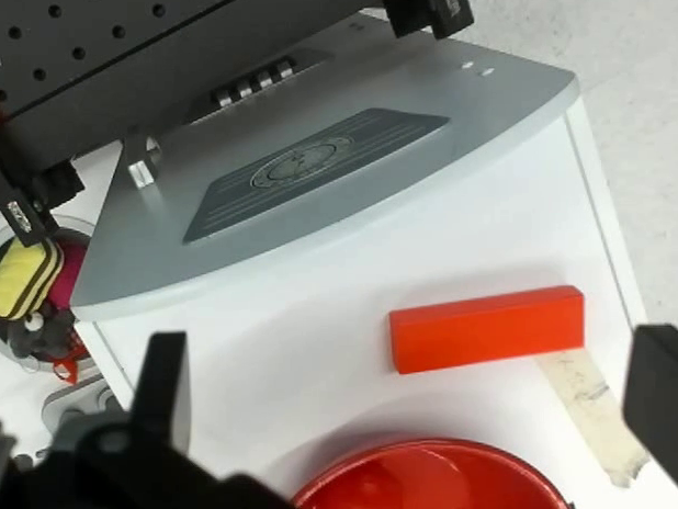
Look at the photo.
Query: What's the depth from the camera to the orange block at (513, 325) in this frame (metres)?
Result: 0.389
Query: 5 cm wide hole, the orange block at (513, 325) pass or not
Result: yes
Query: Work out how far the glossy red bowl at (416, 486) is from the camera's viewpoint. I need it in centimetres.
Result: 41.5
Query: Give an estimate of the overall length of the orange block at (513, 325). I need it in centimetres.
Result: 9.3
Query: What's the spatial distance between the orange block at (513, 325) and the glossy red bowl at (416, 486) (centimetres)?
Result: 9.8
